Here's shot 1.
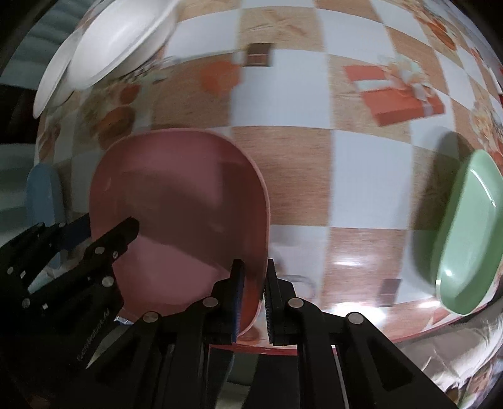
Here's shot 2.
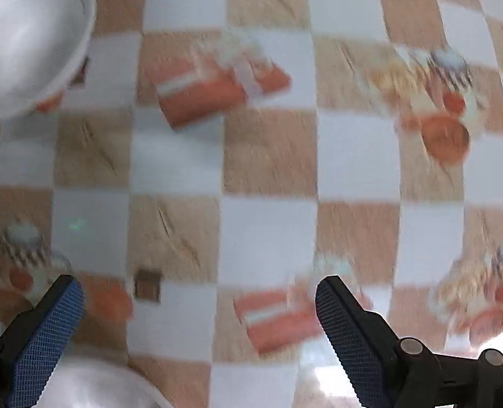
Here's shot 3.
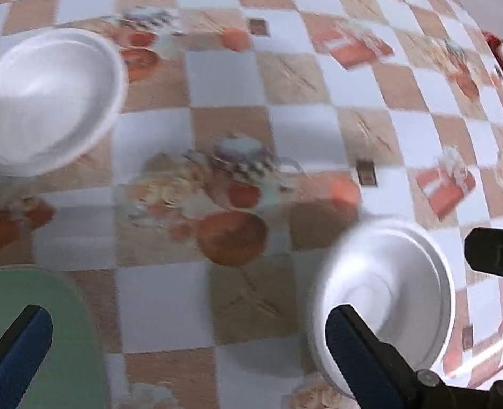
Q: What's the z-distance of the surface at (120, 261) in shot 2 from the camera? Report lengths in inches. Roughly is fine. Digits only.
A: 8
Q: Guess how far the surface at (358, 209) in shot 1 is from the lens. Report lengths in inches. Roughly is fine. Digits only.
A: 6
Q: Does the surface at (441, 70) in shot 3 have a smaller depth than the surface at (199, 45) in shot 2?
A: No.
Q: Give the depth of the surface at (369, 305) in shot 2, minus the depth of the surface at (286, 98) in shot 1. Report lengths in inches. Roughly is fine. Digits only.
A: 4
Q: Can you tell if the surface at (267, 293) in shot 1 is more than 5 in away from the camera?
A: No.
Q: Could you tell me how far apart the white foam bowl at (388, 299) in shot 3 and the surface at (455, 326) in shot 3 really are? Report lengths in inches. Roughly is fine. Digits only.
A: 4
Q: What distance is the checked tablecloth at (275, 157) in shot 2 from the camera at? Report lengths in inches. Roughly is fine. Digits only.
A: 9
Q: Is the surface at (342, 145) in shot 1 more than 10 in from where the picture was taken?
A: No.
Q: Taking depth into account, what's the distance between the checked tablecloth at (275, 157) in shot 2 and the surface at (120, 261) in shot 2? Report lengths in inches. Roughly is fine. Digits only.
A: 5
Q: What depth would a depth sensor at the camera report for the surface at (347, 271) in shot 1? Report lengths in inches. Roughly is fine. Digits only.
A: 6
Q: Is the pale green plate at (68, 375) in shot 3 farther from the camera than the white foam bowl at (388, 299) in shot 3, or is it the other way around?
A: white foam bowl
